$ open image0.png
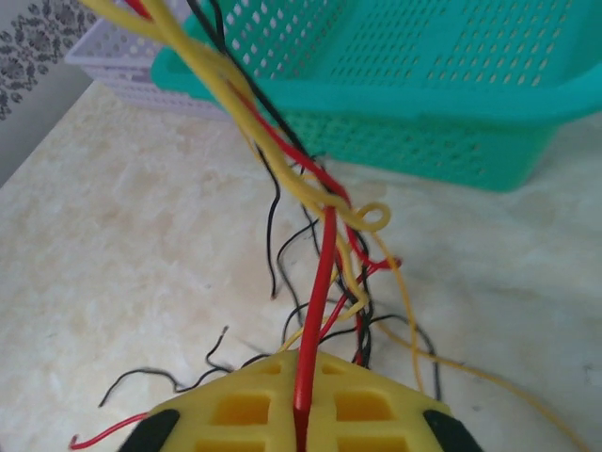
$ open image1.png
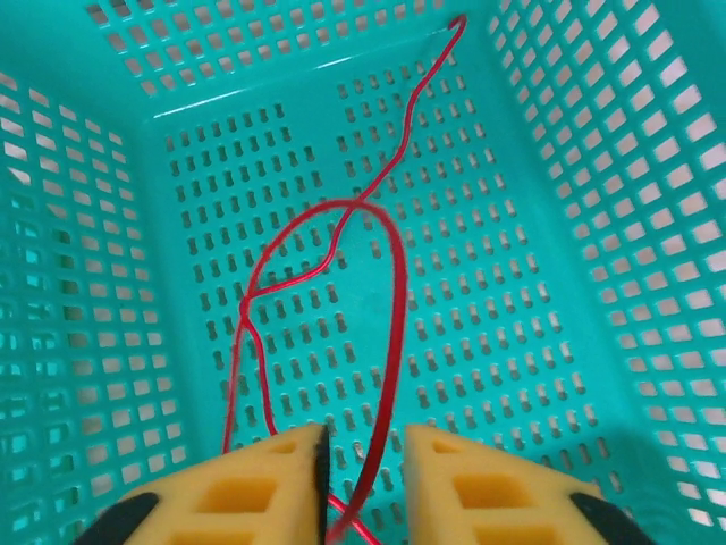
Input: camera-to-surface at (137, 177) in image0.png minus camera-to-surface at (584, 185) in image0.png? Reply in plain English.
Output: By about 18.3 centimeters.
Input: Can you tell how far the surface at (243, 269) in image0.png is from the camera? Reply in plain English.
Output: Its depth is about 26.7 centimeters.
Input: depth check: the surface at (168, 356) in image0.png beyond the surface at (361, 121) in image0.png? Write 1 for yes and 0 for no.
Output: 1
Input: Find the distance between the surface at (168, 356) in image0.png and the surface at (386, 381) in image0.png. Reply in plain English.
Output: Straight line: 22.0 centimeters.
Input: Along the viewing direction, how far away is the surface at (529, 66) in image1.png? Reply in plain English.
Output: The surface at (529, 66) in image1.png sits about 21.1 centimeters away.
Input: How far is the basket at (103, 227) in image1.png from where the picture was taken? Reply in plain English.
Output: Looks like 19.7 centimeters.
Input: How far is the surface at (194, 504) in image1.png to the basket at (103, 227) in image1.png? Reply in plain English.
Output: Close to 17.0 centimeters.
